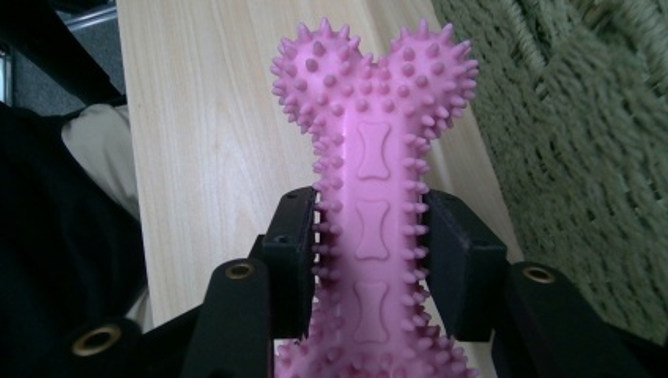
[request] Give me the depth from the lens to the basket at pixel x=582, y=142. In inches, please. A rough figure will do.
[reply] 5 in.
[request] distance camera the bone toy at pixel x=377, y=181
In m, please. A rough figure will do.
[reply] 0.08 m.
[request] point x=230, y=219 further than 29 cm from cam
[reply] No.
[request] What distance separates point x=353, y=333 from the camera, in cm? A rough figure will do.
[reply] 7 cm.
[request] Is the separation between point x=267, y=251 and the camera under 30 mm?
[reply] No.
